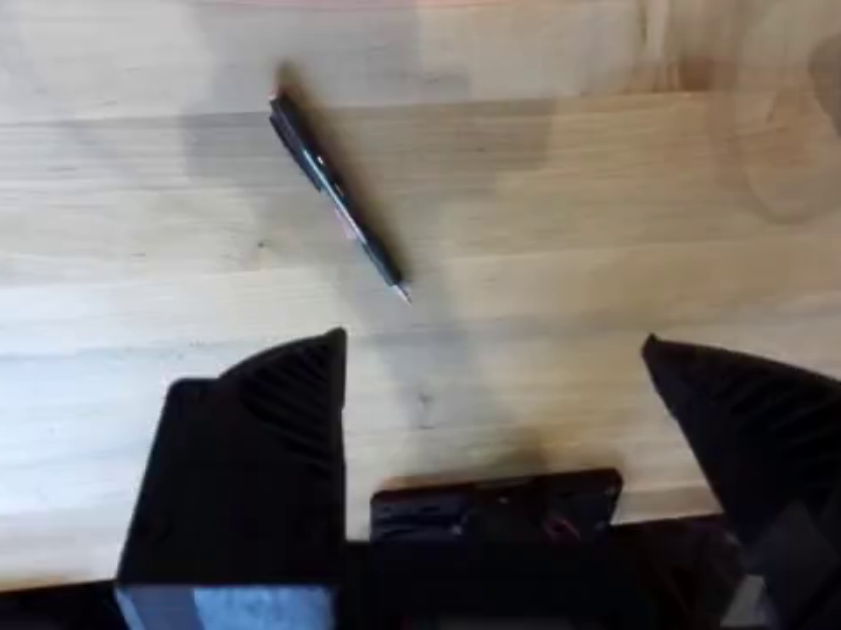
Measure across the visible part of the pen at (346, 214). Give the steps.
Real size ≈ 13.8 cm
Edge pixels: (272, 97), (396, 293)
Apparent size = √((396 − 272)² + (293 − 97)²) = 232 px
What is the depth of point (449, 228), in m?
0.378
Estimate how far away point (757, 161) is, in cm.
38.0
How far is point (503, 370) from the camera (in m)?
0.440
